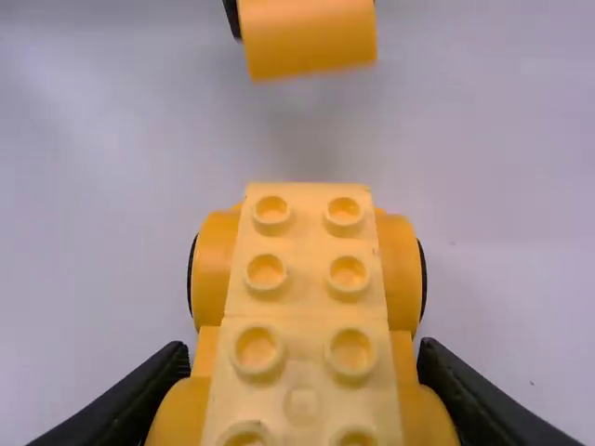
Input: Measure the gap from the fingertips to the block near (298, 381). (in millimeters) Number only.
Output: 31
